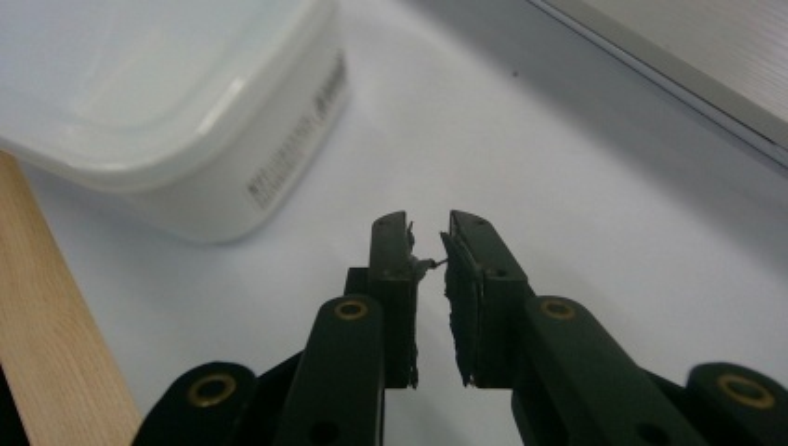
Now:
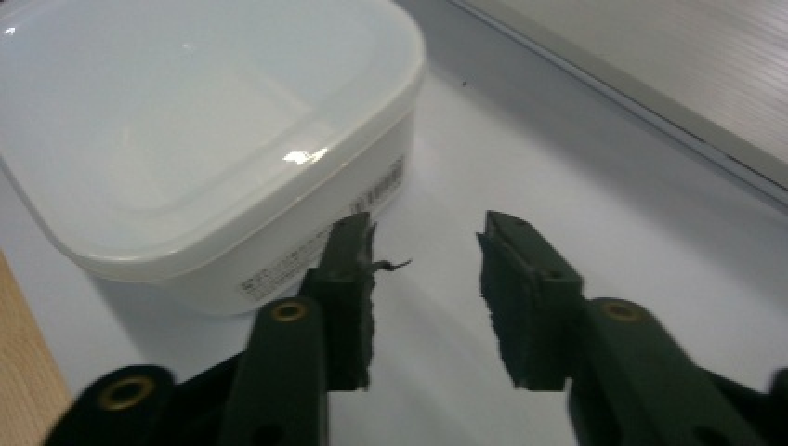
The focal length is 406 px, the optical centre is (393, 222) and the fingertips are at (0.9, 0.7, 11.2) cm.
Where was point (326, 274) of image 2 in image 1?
[380, 272]
